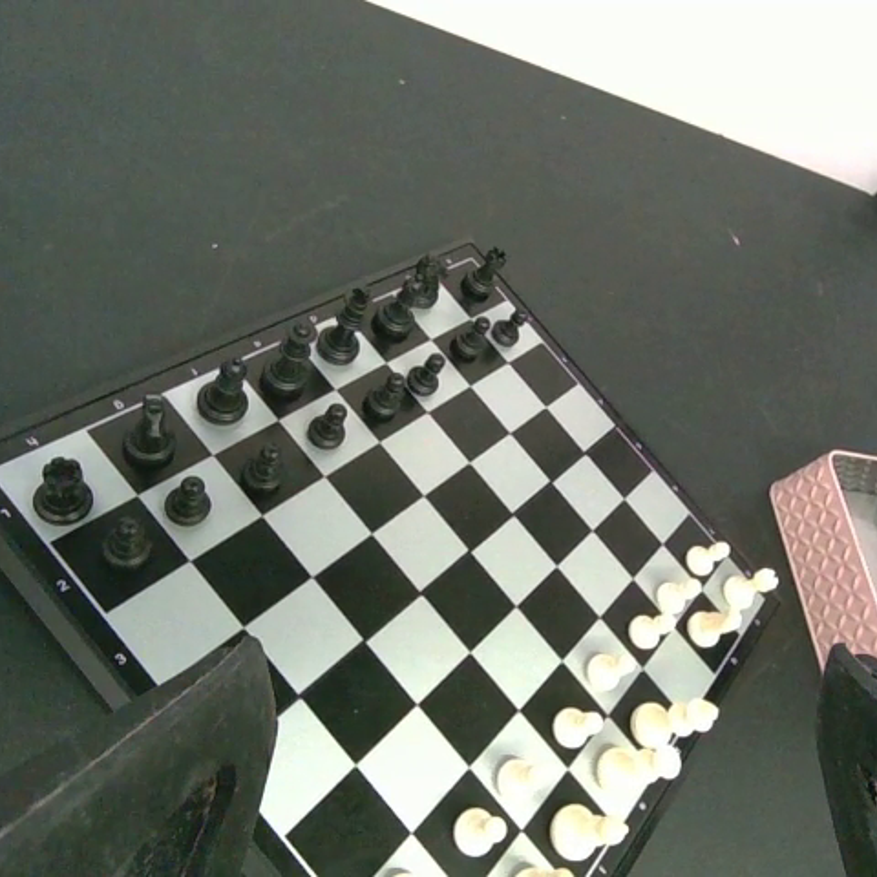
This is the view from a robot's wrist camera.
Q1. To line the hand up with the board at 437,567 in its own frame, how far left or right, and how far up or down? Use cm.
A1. To line the gripper up with the board at 437,567 in its own frame, it should move 5 cm to the left and 11 cm down.

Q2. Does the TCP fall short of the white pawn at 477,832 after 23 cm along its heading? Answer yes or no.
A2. no

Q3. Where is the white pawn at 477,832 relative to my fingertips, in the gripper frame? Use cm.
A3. In the gripper's own frame, the offset from the fingertips to the white pawn at 477,832 is 3 cm to the left, 17 cm down and 10 cm forward.

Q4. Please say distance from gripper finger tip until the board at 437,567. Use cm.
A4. Something like 22 cm.

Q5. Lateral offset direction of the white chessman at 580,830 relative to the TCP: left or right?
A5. It's right for the white chessman at 580,830.

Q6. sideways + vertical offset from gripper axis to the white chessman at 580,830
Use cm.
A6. The gripper should go 1 cm to the right and 18 cm down.

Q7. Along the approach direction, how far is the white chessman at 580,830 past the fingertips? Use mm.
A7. Close to 112 mm.

